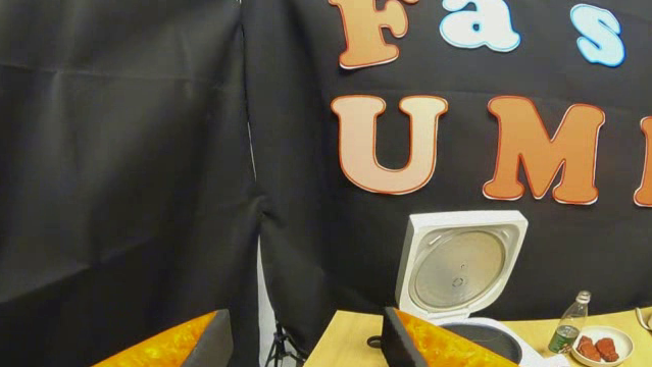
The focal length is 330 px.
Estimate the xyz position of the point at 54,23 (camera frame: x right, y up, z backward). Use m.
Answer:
(-0.467, 0.320, -0.352)

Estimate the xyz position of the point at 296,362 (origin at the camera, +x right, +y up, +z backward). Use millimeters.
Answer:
(-113, -876, -1205)

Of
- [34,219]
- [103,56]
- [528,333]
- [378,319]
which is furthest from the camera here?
[378,319]

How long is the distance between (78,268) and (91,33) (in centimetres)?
49.8

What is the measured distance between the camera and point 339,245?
3.304 feet

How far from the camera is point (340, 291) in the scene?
1063mm

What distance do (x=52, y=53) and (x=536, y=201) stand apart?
3.766 feet

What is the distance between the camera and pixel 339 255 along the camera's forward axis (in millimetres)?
1020

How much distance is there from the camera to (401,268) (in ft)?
1.681

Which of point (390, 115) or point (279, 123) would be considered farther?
point (279, 123)

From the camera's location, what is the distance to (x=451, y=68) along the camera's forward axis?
2.600 ft

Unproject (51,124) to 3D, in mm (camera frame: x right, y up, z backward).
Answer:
(-444, 109, -384)

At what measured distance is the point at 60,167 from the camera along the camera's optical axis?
40.4 centimetres

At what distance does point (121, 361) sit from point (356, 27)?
0.998 metres

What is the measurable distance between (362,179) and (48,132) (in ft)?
2.510

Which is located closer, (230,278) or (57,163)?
(57,163)

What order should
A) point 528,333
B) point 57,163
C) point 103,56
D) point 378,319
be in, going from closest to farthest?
point 57,163 → point 103,56 → point 528,333 → point 378,319

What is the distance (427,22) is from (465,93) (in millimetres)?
260

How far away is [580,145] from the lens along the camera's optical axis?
69.4 centimetres

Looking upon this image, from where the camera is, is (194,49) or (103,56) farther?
(194,49)

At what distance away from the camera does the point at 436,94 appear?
2.667 ft

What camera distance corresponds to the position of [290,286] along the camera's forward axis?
106.6 cm

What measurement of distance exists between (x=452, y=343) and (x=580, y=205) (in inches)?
35.38
